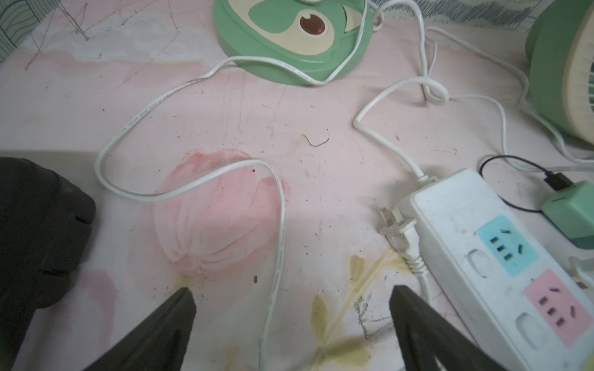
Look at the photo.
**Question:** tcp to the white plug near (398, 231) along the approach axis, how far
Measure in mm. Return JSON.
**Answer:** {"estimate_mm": 71}

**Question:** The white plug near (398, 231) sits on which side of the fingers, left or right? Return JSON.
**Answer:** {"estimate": "right"}

